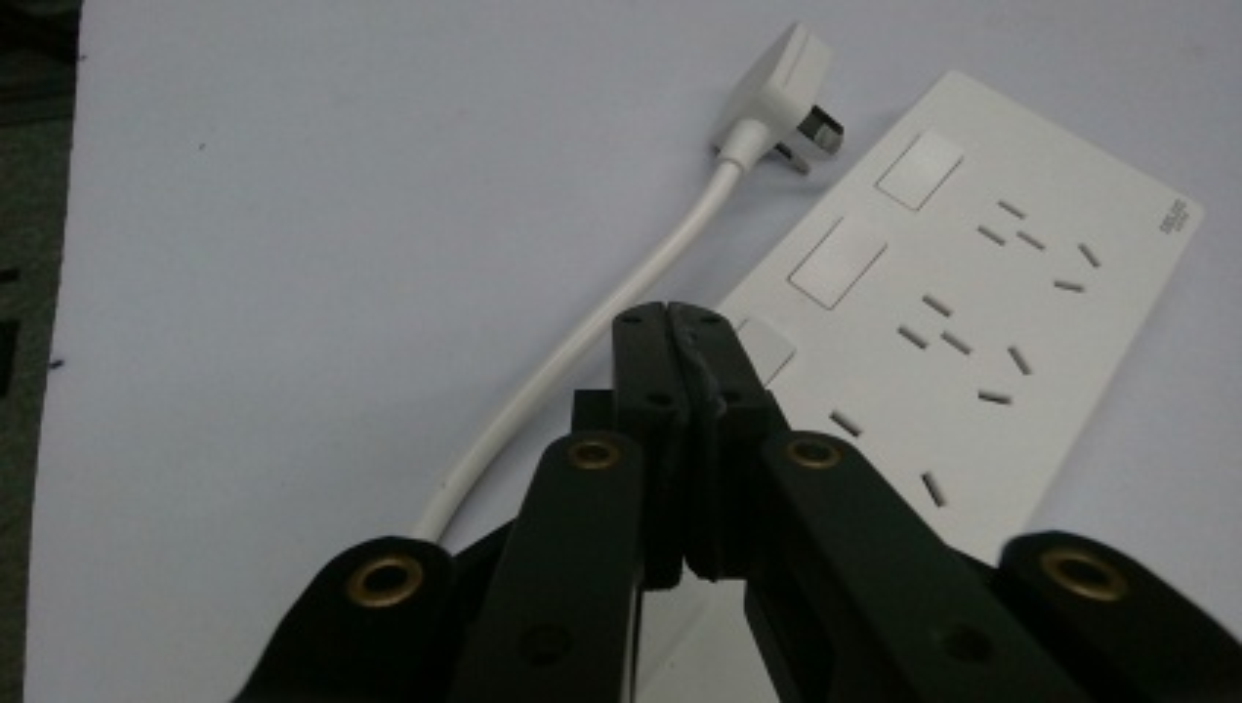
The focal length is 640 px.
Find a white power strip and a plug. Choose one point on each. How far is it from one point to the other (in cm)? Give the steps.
White power strip: pixel (941, 309), depth ≈ 16.4 cm
Plug: pixel (768, 112), depth ≈ 18.8 cm
Gap in the image plane ≈ 7.2 cm
Depth gap = 18.8 − 16.4 = 2.4 cm
Distance = √(gap in the image plane² + depth gap²) = √(7.2² + 2.4²) = 7.6 cm
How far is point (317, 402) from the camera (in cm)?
17.1
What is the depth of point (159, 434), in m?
0.17
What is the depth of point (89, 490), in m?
0.16
